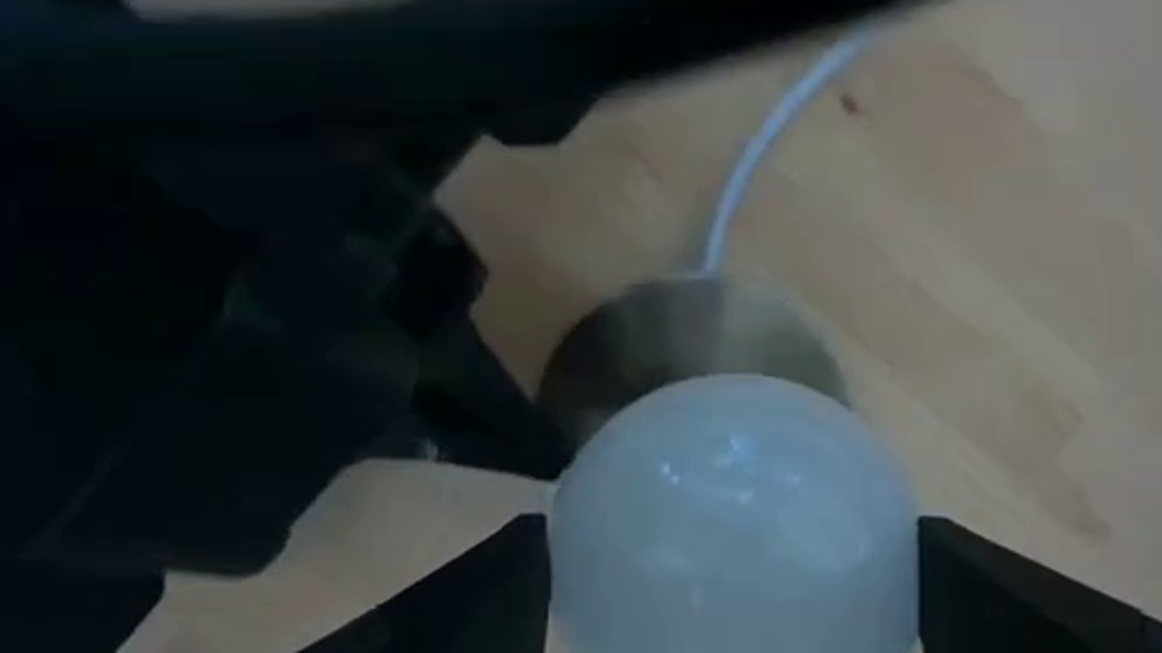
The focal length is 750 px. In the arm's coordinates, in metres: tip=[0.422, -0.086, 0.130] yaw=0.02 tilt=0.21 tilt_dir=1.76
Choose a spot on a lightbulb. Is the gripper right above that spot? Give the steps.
Lightbulb: at (733, 563)
Spot straight below the gripper: (731, 533)
Error right in the image: about 0.000 m
Error up in the image: about -0.003 m
Image right, in the arm's axes = (cos(yaw), sin(yaw)) = (cos(0.02), sin(0.02)) = (1.000, 0.020)
Image up, in the arm's axes = (-sin(yaw), cos(yaw)) = (-0.020, 1.000)
Move = error right * image right + error up * image up = 0.000 * (1.000, 0.020) + (-0.003) * (-0.020, 1.000) = (0.000, -0.003) m
Target = tip + move = (0.422, -0.086) + (0.000, -0.003) = (0.422, -0.089) m
Distance to move = sqrt(0.000^2 + (-0.003)^2) = 0.003 m
Lined up (within 0.02 m)? 0.003 < 0.02, so yes
